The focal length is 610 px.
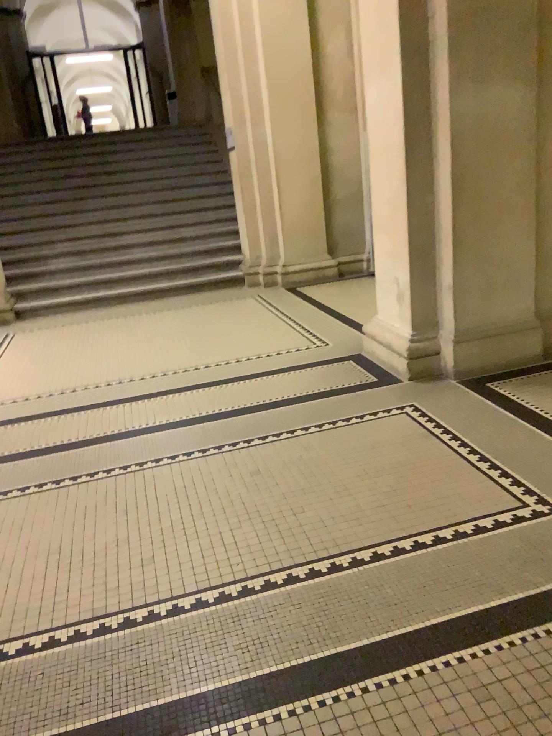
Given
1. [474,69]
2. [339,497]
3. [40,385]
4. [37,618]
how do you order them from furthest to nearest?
[40,385]
[474,69]
[339,497]
[37,618]

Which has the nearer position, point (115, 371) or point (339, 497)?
point (339, 497)

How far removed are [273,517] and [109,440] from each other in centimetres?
130

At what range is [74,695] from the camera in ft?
5.61

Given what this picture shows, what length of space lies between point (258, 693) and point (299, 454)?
4.69ft

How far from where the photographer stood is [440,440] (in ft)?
9.72

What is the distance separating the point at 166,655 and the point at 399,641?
2.26 ft

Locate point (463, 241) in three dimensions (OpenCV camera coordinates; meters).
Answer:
(1.09, -0.68, 3.53)

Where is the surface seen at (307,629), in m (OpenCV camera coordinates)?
(0.10, 0.82, 1.86)

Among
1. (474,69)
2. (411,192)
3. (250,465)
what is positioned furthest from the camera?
(411,192)

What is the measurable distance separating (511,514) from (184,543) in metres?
1.26

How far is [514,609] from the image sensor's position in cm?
183

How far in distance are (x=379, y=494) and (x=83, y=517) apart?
4.17 feet

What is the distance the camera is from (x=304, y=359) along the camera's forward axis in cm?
436

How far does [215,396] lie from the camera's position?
388cm

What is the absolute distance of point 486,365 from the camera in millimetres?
3727

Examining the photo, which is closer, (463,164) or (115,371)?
(463,164)

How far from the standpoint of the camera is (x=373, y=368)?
4012 millimetres

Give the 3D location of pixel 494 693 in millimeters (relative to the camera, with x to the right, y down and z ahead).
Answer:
(562, 851, 1564)

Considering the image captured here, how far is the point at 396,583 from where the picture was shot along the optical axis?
202 centimetres

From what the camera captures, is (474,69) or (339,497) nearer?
(339,497)

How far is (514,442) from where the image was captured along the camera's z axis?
9.38 ft

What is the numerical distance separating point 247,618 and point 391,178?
2.73m
